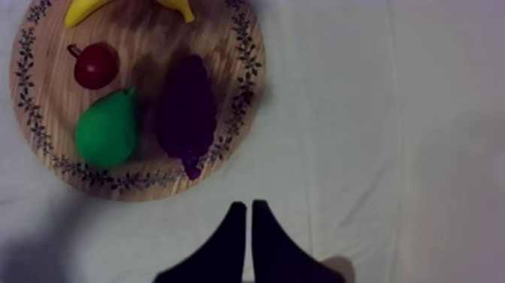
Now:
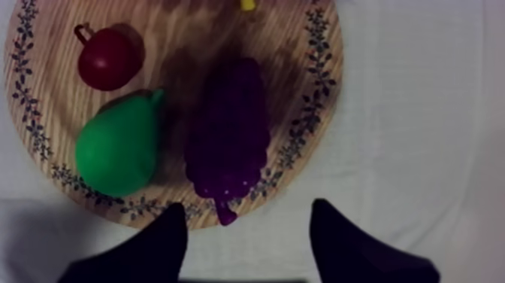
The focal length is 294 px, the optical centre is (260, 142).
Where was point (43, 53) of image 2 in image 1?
[41, 69]
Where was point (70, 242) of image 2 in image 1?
[70, 227]
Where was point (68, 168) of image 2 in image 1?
[66, 158]
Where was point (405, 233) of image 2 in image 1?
[352, 186]
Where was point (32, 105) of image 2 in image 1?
[35, 111]
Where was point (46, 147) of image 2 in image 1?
[48, 143]
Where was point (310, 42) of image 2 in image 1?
[238, 38]
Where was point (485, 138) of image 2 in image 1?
[407, 95]
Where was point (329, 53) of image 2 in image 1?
[253, 44]
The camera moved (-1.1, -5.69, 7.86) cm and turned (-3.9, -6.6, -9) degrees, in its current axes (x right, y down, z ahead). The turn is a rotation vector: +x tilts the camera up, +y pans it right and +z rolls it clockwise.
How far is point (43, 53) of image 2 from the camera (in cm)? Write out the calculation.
Match in image 1: (41, 69)
Lens distortion: too large to triangulate
Depth ≈ 19.0 cm
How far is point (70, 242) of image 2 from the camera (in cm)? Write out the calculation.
Match in image 1: (70, 227)
Lens distortion: too large to triangulate
Depth ≈ 24.8 cm
